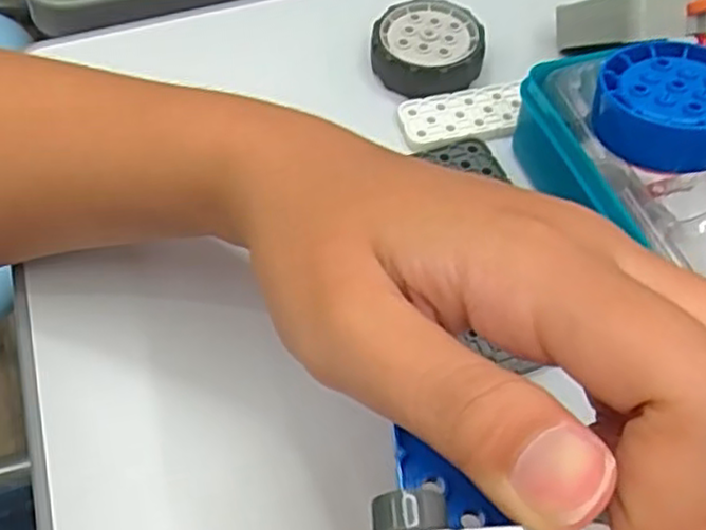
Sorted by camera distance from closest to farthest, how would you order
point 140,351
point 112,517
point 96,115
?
point 96,115
point 112,517
point 140,351

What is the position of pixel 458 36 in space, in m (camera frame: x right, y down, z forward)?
(0.045, -0.098, 0.318)

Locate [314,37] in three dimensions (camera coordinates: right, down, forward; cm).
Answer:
(-2.0, -11.9, 39.0)

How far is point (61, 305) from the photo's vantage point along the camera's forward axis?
0.895ft

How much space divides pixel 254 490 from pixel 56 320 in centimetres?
9.6

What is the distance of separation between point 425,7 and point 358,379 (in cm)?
23.3

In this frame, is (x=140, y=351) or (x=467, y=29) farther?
(x=467, y=29)

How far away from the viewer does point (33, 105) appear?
0.736 feet

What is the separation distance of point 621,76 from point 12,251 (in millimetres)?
214

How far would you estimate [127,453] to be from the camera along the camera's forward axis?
0.247 m

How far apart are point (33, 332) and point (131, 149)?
0.310 ft

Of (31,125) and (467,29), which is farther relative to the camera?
(467,29)

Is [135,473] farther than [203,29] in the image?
No

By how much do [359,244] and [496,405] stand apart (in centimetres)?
4.3

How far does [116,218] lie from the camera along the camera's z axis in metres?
0.227

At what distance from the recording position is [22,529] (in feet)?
1.264

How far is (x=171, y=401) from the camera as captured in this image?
0.255 m

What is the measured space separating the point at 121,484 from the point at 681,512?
18.0cm

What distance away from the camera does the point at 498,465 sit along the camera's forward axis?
0.392 ft

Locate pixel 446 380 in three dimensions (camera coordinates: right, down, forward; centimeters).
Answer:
(1.6, 2.0, 12.8)

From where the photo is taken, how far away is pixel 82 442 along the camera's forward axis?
9.86 inches

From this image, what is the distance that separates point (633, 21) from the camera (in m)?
0.267

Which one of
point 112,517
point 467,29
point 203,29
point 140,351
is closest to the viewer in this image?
point 112,517
